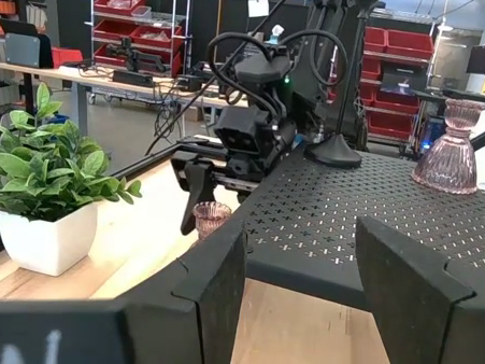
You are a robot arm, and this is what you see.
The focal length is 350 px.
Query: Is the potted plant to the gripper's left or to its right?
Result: left
